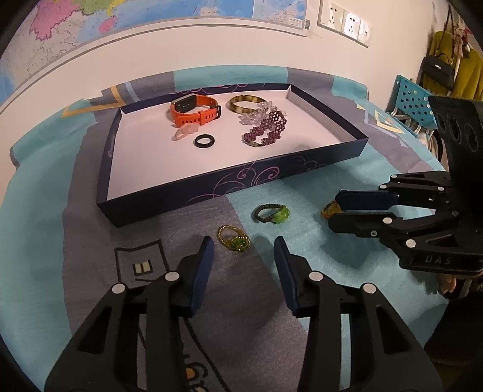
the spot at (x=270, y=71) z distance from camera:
339 mm
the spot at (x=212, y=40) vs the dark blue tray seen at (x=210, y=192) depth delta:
115 mm
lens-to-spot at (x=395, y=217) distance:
97 mm
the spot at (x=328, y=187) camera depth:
173 mm
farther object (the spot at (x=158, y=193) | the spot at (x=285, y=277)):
the spot at (x=158, y=193)
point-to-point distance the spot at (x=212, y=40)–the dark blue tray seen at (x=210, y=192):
316 mm
